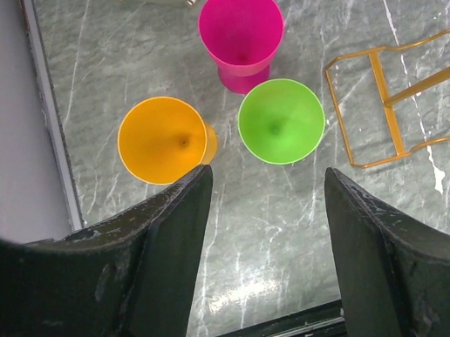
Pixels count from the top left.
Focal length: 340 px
(1) What's the actual width across the green cup? Use a full sentence.
Solution: To grasp the green cup, the gripper must open about 8.5 cm.
(2) I'd like the distance from the camera to the green cup. Use a full sentence.
Solution: The estimated depth of the green cup from the camera is 43.1 cm.
